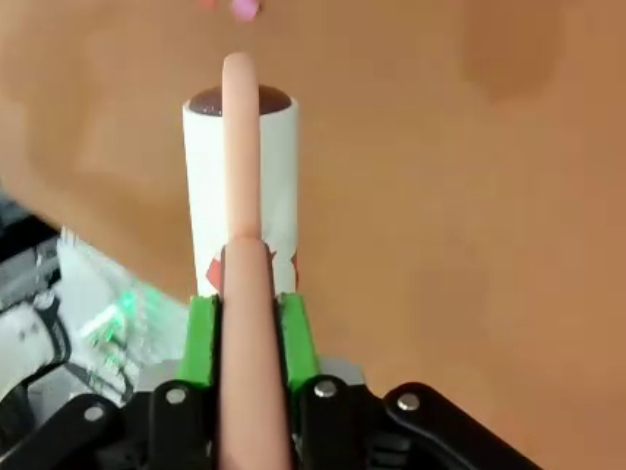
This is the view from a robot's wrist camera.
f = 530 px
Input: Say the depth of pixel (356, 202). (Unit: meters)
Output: 0.439
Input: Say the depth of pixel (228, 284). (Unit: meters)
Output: 0.154
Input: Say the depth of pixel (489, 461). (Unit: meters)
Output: 0.096
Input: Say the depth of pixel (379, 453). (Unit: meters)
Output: 0.111
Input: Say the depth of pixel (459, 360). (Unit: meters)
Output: 0.440
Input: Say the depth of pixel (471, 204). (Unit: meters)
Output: 0.381
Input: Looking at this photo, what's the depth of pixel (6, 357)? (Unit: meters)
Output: 0.737
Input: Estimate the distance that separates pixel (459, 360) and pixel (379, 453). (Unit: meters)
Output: 0.352
